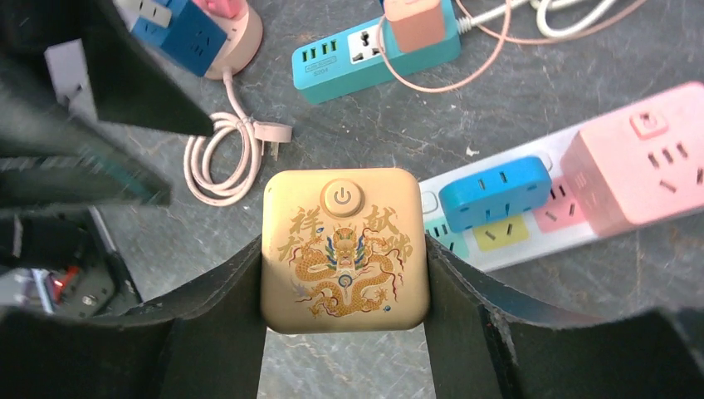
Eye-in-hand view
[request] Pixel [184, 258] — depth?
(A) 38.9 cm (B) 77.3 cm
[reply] A
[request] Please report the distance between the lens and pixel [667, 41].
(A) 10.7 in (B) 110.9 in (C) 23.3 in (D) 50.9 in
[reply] A
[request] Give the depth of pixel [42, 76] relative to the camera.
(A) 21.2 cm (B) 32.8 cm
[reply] A
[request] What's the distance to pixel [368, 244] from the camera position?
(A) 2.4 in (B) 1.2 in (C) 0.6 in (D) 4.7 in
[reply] D
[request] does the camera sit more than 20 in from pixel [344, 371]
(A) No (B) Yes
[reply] A
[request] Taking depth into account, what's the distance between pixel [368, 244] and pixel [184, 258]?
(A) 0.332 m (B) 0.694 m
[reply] A
